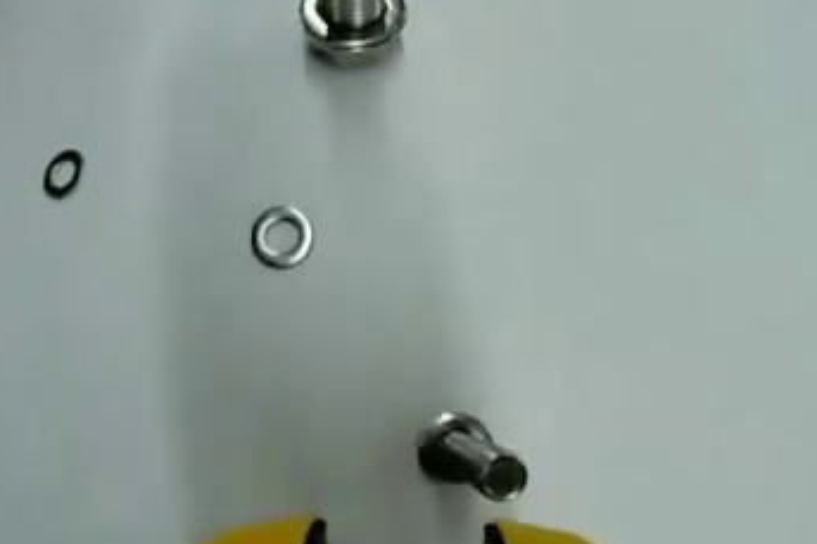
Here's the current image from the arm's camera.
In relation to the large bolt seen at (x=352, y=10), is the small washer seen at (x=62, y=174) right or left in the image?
left

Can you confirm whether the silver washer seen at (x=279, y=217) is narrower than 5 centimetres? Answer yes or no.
yes

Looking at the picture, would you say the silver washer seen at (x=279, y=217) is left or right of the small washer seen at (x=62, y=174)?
right

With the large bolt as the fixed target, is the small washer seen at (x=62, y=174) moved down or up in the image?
up

